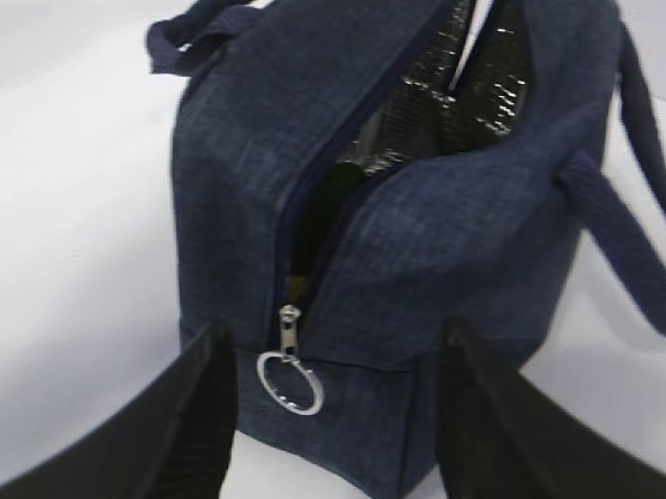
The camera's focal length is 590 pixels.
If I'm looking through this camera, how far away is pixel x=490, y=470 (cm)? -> The photo places pixel x=490, y=470 at a depth of 9 centimetres.
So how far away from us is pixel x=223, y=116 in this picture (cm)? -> Seen from the camera, pixel x=223, y=116 lies at a depth of 19 centimetres.
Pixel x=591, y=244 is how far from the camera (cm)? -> The depth at pixel x=591, y=244 is 38 centimetres.
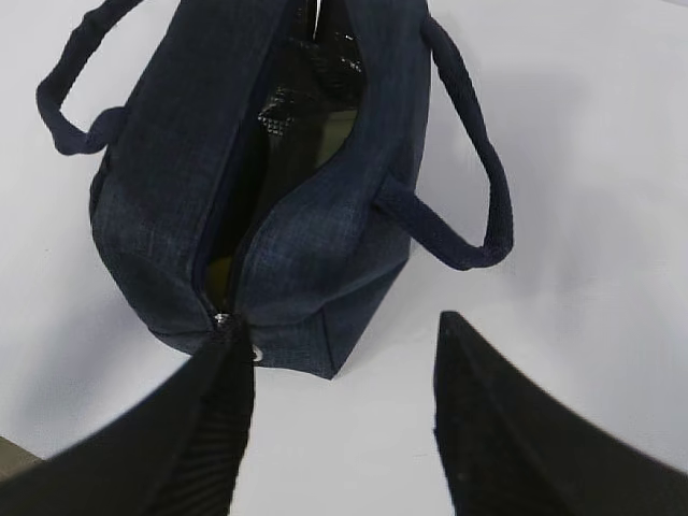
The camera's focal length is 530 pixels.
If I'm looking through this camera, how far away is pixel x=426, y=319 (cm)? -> The photo places pixel x=426, y=319 at a depth of 38 centimetres.
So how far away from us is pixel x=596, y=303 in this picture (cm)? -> Seen from the camera, pixel x=596, y=303 lies at a depth of 37 centimetres.
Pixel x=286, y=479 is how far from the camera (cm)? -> The depth at pixel x=286, y=479 is 34 centimetres.
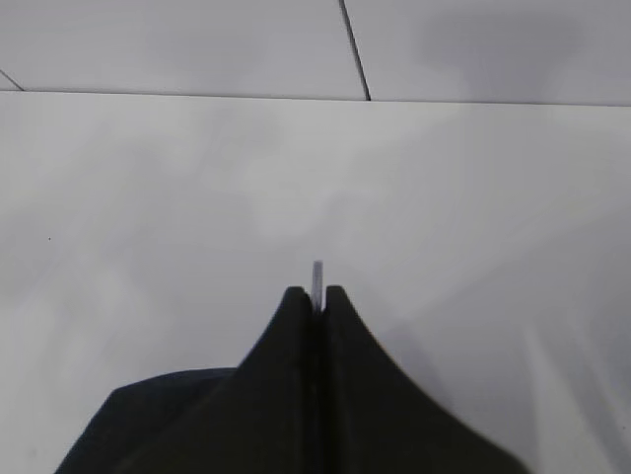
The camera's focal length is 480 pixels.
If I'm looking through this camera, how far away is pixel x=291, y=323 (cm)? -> The photo places pixel x=291, y=323 at a depth of 10 centimetres.
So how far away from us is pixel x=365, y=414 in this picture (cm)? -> Seen from the camera, pixel x=365, y=414 lies at a depth of 7 centimetres.
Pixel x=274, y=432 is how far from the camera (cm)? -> The depth at pixel x=274, y=432 is 6 centimetres.
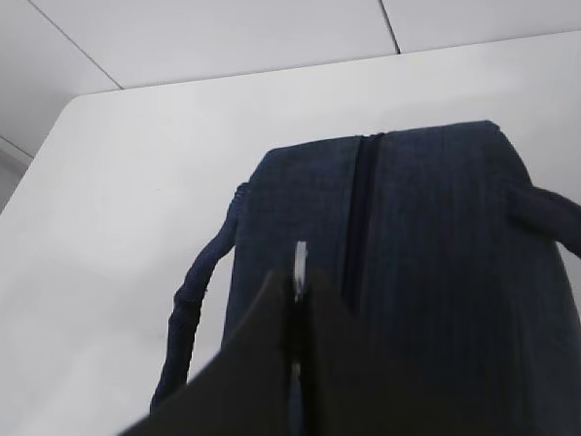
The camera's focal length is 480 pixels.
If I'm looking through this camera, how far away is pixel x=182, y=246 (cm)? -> The photo places pixel x=182, y=246 at a depth of 48 centimetres.
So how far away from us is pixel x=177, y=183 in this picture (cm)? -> Seen from the camera, pixel x=177, y=183 lies at a depth of 52 centimetres.
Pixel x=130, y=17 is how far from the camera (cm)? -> The depth at pixel x=130, y=17 is 53 centimetres.
